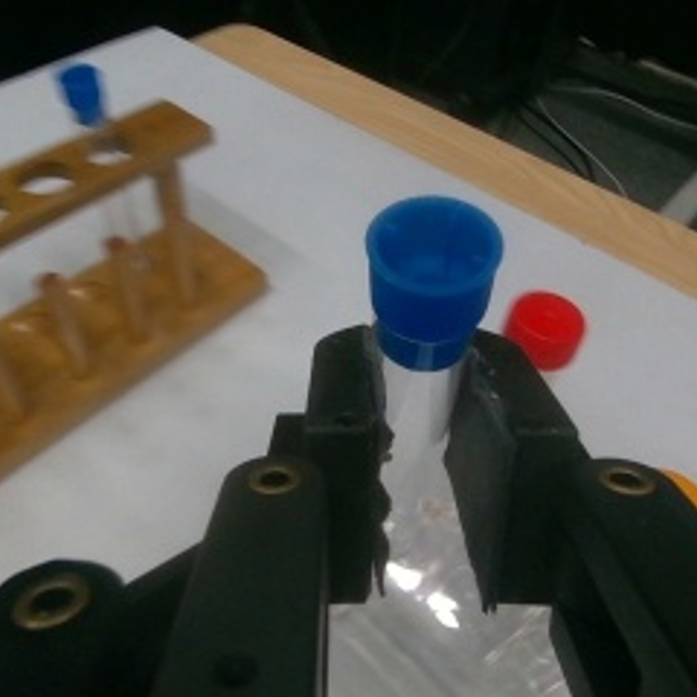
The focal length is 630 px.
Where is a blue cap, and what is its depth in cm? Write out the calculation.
Pixel: (434, 239)
Endpoints: (370, 284), (489, 284)
Apparent span = 489 - 370 = 119 px
Actual span ≈ 1.2 cm
Depth = focal length × actual span / apparent span = 630 × 1.2 / 119 = 6.4 cm
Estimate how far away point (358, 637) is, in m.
0.230
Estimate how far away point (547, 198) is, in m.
0.453
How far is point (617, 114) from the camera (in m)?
1.781
